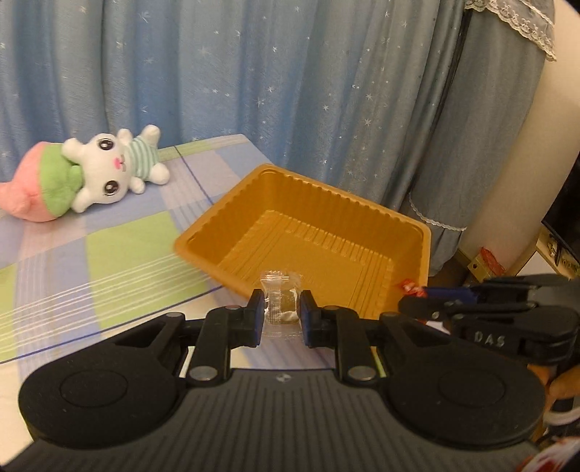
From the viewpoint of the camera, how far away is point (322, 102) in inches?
29.86

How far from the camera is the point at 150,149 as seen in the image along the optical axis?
17.28 inches

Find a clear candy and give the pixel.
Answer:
[281,309]

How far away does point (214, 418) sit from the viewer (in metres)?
0.045

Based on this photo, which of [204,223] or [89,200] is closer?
[204,223]

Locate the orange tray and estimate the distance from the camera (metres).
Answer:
[410, 251], 0.350 metres

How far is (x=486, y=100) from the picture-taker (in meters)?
0.717

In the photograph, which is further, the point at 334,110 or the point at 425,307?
the point at 334,110

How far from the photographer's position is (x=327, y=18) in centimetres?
58.7

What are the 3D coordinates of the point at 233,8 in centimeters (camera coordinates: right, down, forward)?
(-11.0, -49.5, 44.9)

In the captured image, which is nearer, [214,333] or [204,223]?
[214,333]

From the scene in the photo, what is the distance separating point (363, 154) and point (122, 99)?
98.4 cm

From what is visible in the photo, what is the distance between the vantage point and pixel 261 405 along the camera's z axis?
50 millimetres

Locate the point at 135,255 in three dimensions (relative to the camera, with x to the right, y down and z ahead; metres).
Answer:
(-0.206, 0.035, 0.338)

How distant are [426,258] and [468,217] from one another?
1.074 metres

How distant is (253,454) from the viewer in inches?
1.44

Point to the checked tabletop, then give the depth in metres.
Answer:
[120,254], 0.334 metres

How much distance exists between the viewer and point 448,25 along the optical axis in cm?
70.3

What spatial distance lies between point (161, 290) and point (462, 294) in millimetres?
322

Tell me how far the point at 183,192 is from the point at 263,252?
0.196 metres
